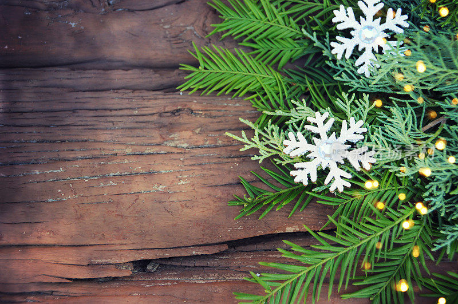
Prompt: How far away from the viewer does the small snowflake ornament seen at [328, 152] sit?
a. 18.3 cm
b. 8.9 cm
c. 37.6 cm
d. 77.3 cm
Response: a

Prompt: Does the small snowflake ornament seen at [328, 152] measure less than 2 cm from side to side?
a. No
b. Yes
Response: a

